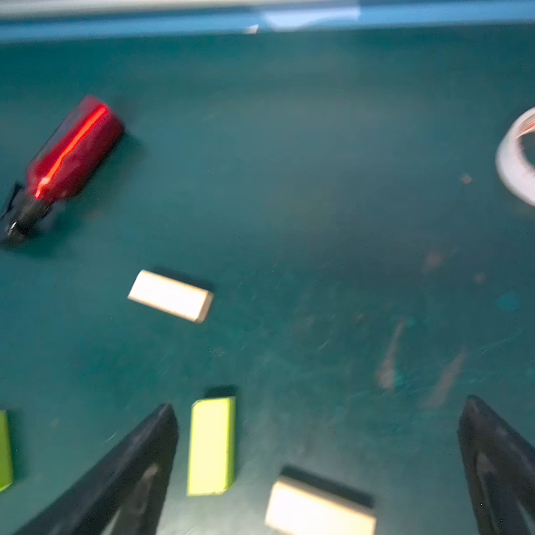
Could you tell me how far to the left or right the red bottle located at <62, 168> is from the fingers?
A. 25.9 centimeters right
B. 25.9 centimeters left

B. 25.9 centimeters left

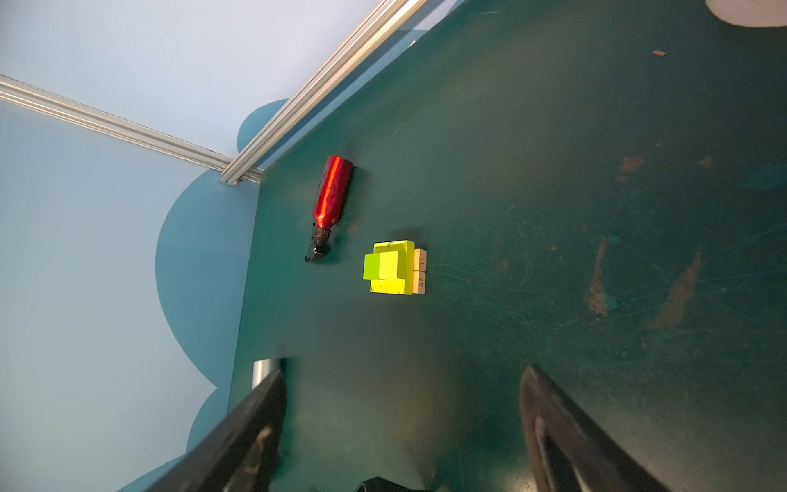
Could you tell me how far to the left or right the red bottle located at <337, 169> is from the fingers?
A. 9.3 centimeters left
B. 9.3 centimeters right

A. 9.3 centimeters left

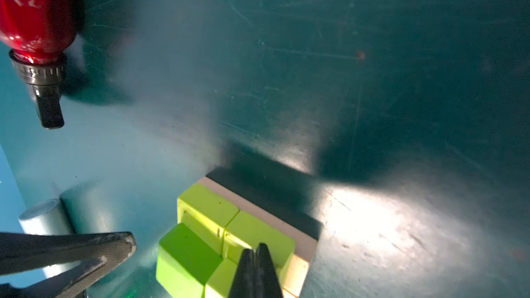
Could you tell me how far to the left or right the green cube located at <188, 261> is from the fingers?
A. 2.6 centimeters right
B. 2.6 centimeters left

B. 2.6 centimeters left

